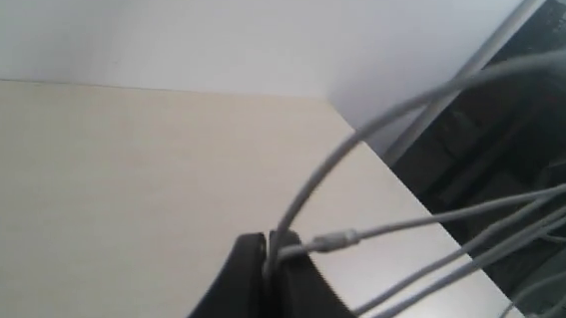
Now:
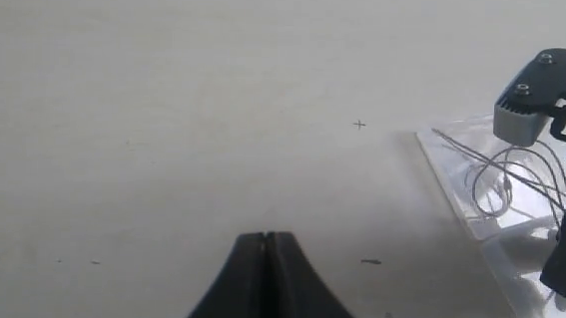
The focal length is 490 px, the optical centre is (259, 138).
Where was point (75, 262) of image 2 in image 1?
out of view
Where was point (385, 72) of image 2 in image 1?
[144, 298]
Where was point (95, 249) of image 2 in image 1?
out of view
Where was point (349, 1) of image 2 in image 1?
[114, 229]
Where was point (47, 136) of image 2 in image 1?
out of view
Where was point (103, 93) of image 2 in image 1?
out of view
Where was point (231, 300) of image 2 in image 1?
on the gripper
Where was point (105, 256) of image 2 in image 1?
out of view
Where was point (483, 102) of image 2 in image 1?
hidden
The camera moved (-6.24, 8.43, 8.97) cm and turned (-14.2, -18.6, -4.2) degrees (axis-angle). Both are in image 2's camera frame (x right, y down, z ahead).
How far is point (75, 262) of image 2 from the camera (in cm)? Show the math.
In image 1: out of view, so can't triangulate
Estimated depth ≈ 25.6 cm
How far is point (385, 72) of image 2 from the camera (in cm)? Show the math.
In image 1: (144, 298)
Lens distortion: small
Without the rotation = (144, 298) rotated by (14.2, 18.6, 4.2) degrees = (301, 166)
Parallax in y = 166 - 72 = 94 px
Pixels from centre = 166 - 138 = 28 px
Depth = (focal length · move down - pixels from centre · move ahead) / parallax = (490 · 8.43 - 28 · 8.97) / 94 = (4130.7 - 251.16) / 94 = 3879.54 / 94 = 41.3 cm
